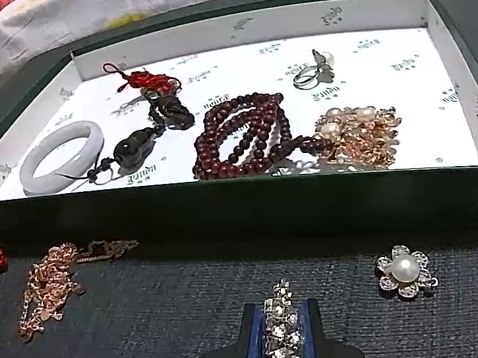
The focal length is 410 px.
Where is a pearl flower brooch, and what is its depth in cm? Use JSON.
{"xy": [405, 272], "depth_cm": 13.9}
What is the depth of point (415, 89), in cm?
22.3
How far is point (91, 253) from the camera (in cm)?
18.7
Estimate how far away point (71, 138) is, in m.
0.272
